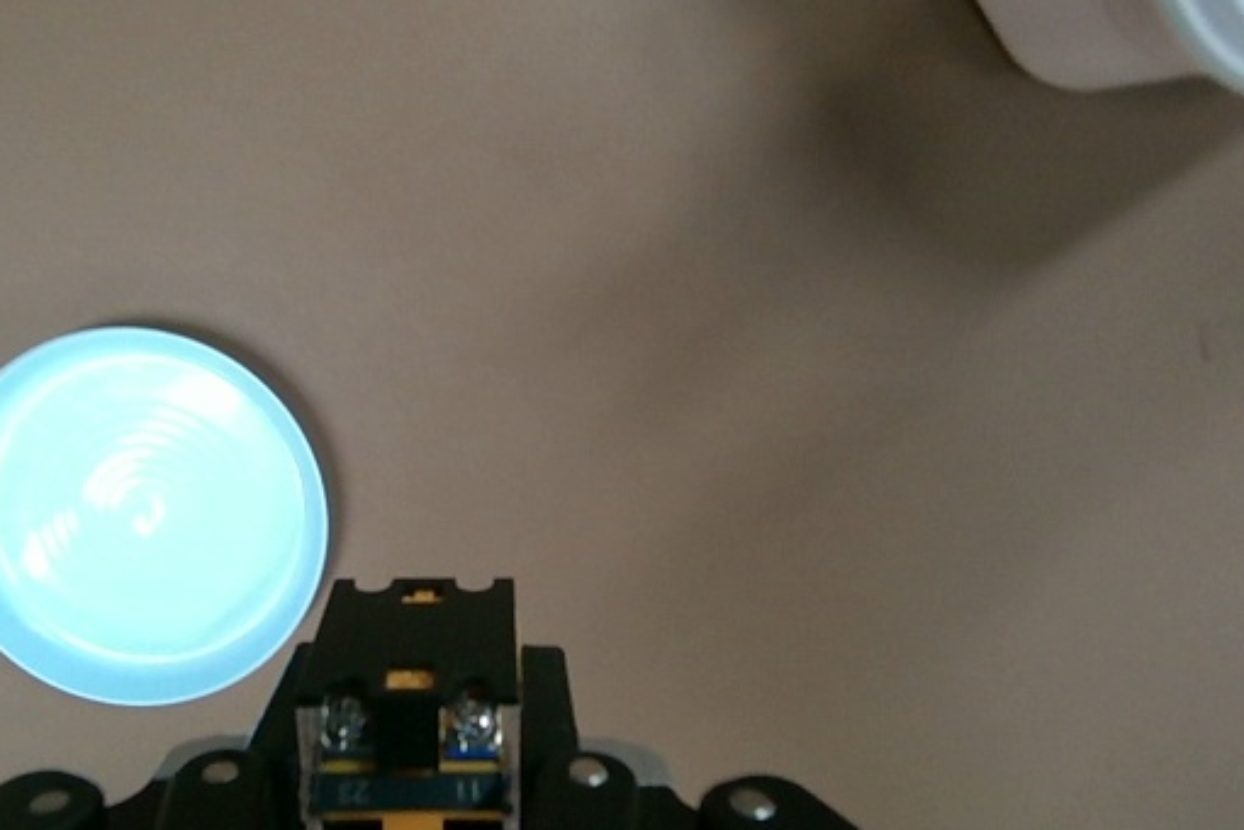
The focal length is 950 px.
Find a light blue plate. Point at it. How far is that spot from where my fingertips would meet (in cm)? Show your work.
Where the fingertips would meet: pixel (425, 732), depth ≈ 16.4 cm
Light blue plate: pixel (132, 492), depth ≈ 45.8 cm
Ahead = object depth - fingertip depth = 45.8 - 16.4 = 29.4 cm
Right of the fingertips ≈ -16.1 cm
Down from the fingertips ≈ -0.5 cm
Total distance = sqrt(ahead^2 + right^2 + down^2) = sqrt(29.4^2 + (-16.1)^2 + (-0.5)^2) = 33.5 cm
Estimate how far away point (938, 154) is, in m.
0.455
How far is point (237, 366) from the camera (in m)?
0.437
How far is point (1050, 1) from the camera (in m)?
0.381
